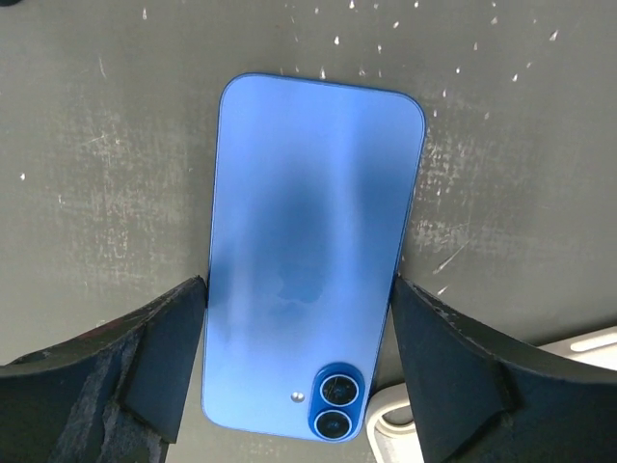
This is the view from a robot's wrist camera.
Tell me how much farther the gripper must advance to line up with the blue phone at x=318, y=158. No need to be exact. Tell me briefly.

Roughly 1 inch ahead of the tips.

